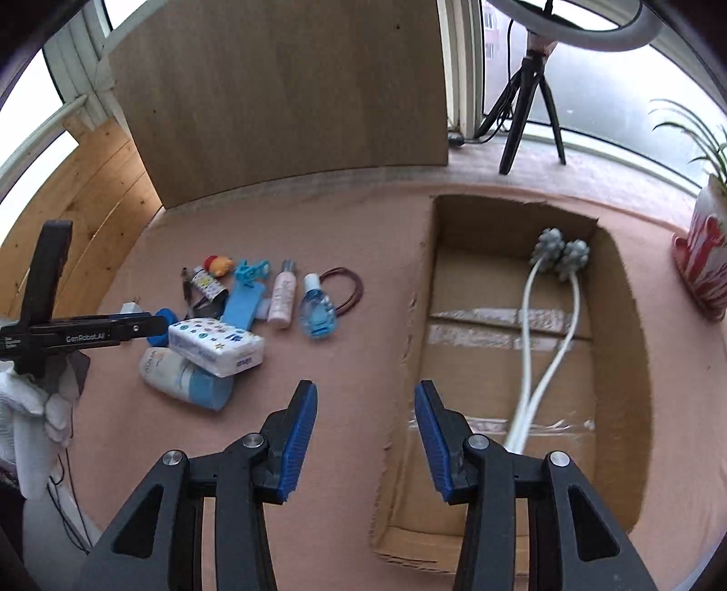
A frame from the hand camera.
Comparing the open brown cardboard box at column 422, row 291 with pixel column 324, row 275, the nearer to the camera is the open brown cardboard box at column 422, row 291.
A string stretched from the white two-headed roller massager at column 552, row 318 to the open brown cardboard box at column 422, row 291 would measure 12.5 cm.
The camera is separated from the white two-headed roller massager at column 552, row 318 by 20.1 cm.
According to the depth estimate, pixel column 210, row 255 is 32.6 cm from the camera.
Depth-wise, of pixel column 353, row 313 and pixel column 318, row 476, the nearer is pixel column 318, row 476.
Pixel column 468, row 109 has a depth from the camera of 33.2 cm.
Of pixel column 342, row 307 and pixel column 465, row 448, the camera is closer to pixel column 465, row 448.
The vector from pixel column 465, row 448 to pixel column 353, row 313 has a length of 18.0 cm.
